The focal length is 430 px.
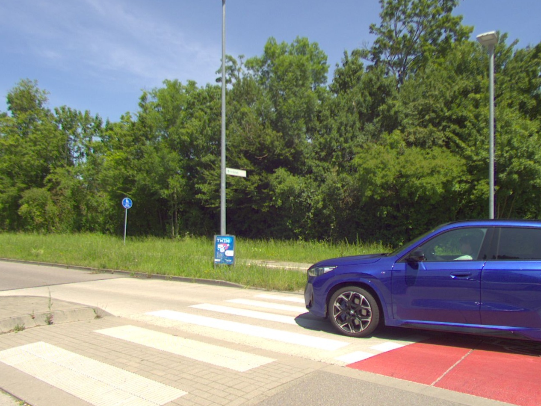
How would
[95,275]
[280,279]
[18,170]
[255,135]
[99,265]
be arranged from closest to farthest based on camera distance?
1. [280,279]
2. [95,275]
3. [99,265]
4. [255,135]
5. [18,170]

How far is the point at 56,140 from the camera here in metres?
42.2

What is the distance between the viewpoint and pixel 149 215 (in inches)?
1182

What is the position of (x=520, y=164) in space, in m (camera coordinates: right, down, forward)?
(9.62, -1.43, 16.81)

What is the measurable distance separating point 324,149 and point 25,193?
27555 millimetres

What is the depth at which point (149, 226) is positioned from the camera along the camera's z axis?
30.5 m

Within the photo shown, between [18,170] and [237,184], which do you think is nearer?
[237,184]

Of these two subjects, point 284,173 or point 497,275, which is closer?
point 497,275

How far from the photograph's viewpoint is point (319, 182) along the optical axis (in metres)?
23.0

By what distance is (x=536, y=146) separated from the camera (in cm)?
1725

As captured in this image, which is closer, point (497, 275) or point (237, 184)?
point (497, 275)

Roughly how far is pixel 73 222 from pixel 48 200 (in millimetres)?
3447

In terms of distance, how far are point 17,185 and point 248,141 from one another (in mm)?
29490

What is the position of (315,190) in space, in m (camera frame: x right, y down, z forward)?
(2.34, -0.61, 22.26)

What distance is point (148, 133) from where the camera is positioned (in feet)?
95.3

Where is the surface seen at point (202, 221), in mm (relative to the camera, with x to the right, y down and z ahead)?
(-4545, 1198, 28131)

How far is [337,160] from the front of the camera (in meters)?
22.8

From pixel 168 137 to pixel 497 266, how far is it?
3032 centimetres

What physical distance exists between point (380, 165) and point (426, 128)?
20.8 feet

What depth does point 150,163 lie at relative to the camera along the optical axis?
26347 mm

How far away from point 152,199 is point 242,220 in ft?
26.9

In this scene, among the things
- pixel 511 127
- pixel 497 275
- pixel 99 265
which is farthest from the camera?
pixel 511 127

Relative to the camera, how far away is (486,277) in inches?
204
